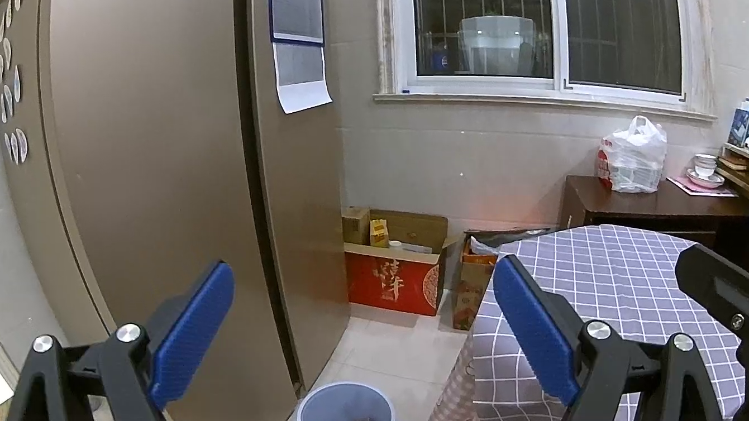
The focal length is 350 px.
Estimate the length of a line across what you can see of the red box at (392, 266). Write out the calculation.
True size: about 46.1 cm
Endpoints: (386, 308), (402, 212)
Size in pixels = sqrt((402 - 386)^2 + (308 - 212)^2) = 97 px
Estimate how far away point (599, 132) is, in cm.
120.9
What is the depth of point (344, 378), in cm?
112.0
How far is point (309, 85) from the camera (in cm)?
98.6
